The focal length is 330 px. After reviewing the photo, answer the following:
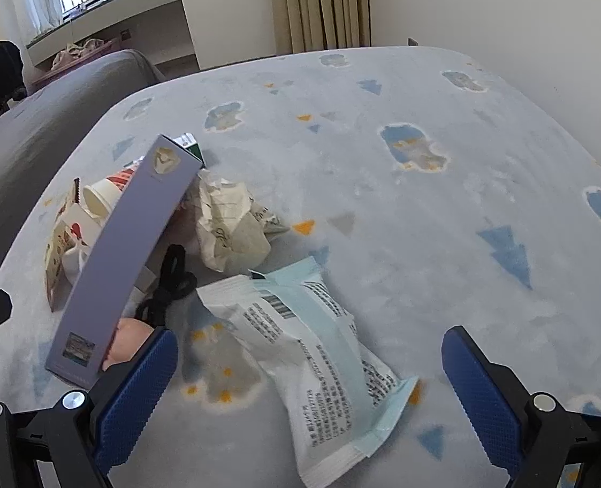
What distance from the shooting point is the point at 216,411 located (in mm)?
155

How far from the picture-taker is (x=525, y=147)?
0.901 feet

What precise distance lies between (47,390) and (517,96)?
615 mm

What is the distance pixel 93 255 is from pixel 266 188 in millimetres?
157

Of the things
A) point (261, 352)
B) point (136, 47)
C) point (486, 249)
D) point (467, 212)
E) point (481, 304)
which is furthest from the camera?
point (136, 47)

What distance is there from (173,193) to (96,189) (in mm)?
79

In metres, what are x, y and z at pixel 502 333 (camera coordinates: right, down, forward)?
(0.116, 0.052, 0.159)

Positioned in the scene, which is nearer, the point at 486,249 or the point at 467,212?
the point at 486,249

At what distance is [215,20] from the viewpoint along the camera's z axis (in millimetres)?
1570

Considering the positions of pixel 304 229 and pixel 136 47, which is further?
pixel 136 47

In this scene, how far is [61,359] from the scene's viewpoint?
13.7 centimetres

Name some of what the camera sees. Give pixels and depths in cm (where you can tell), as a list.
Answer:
- black hair tie [173, 282]
- white-and-teal packet [319, 359]: 12.7 cm

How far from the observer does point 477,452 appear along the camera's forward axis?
0.393ft

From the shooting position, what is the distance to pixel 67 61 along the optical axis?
63.31 inches

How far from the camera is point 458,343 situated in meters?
0.093

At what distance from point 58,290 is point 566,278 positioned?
39.8 centimetres

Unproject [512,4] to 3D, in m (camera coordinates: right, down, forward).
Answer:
(0.403, -0.464, 0.403)

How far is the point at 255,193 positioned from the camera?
270mm
